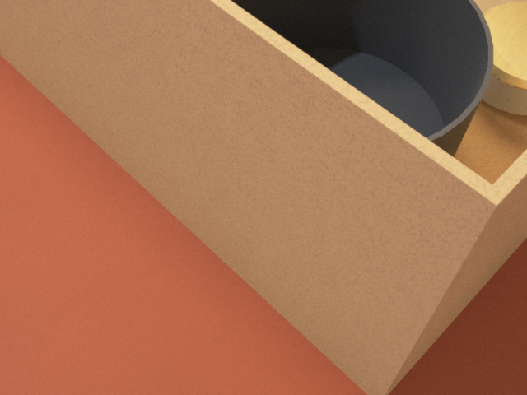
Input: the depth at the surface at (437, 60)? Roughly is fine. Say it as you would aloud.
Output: Forty-four centimetres.
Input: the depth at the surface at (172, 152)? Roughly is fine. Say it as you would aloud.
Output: Thirty-four centimetres.
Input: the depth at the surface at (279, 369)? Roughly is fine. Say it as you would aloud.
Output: Thirty-seven centimetres.
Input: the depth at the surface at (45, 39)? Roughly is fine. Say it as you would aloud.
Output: Thirty-eight centimetres.
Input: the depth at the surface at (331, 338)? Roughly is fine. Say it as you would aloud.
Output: Thirty-five centimetres.
